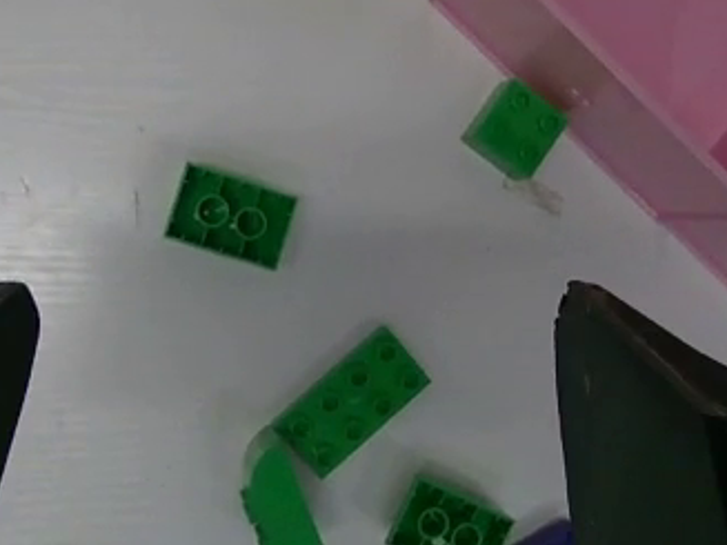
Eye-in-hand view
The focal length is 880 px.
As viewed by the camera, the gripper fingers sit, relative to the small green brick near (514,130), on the left.
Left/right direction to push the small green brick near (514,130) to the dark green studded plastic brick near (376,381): left.
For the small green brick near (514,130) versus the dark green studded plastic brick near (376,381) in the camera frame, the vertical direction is up.
